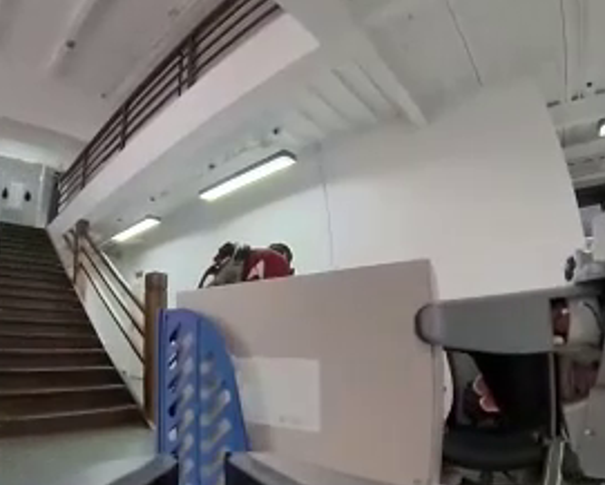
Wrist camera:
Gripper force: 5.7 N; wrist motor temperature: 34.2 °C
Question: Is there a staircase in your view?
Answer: Yes, there is a staircase on the left side.

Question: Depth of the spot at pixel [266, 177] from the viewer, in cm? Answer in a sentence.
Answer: The depth at the spot at pixel [266, 177] is 389 centimeters.

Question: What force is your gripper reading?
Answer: My gripper force reads 5.7 N.

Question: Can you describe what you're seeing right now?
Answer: I see an indoor space with dark stairs and a railing on the left, a blue plastic rack in front of a pale panel, a black chair on the right, and long ceiling lights along a white wall.

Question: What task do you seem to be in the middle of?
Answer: No clear task; nothing is being handled

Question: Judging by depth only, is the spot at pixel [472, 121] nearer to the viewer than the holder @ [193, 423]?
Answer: No

